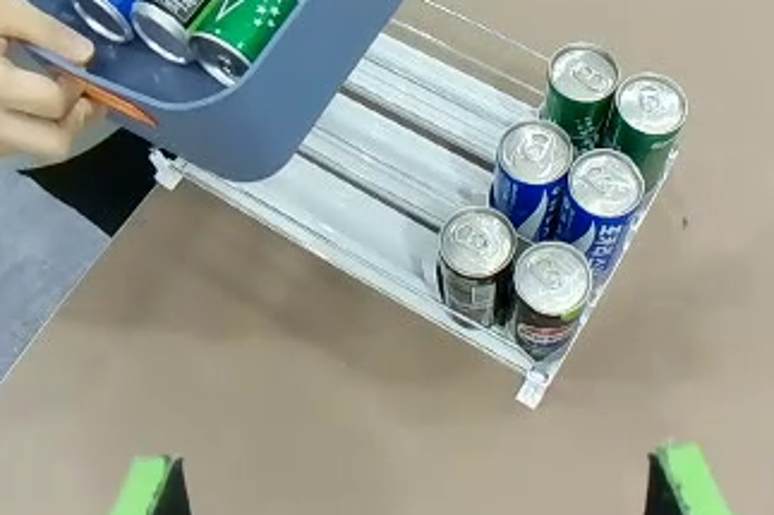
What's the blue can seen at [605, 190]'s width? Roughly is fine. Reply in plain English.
In reality, the blue can seen at [605, 190] is 45 mm wide.
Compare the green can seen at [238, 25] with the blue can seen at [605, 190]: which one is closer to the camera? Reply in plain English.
Measured from the camera, the closer of the green can seen at [238, 25] and the blue can seen at [605, 190] is the green can.
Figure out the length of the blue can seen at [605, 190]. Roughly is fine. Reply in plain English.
Measured end to end, the blue can seen at [605, 190] is approximately 71 mm.
